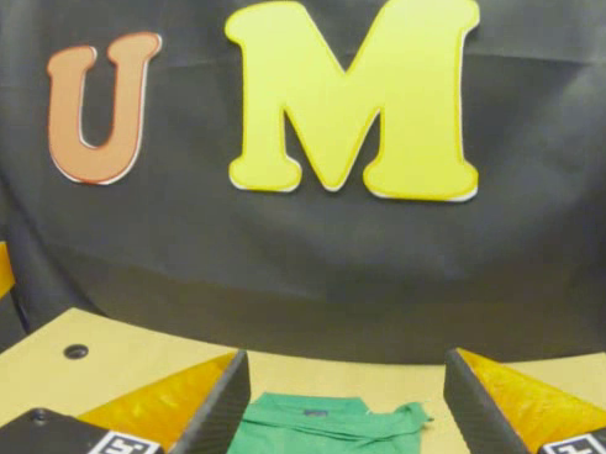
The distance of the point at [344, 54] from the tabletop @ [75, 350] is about 0.763 m.
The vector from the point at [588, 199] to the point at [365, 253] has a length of 0.318 m.
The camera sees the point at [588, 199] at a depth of 0.416 m.
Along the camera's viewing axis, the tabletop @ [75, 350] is 0.655 m out.
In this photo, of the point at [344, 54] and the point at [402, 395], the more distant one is the point at [402, 395].
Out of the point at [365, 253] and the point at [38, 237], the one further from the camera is the point at [38, 237].
